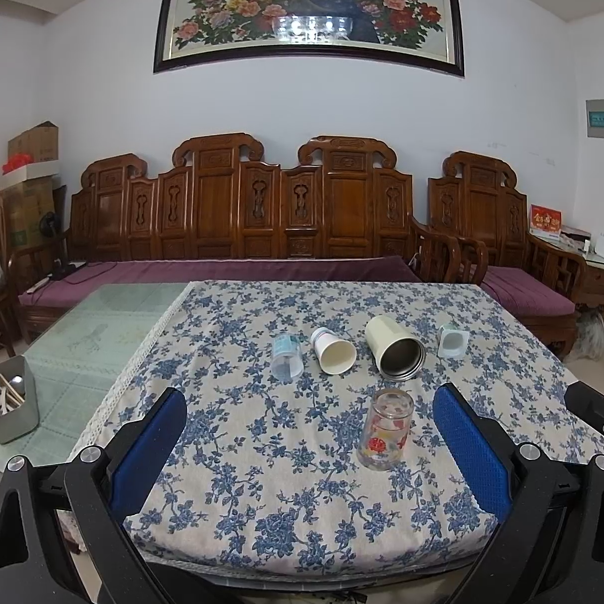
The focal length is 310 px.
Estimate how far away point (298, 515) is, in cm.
30.4
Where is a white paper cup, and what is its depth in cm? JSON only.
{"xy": [337, 355], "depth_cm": 55.5}
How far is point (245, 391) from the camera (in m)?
0.51
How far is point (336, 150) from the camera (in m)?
1.48
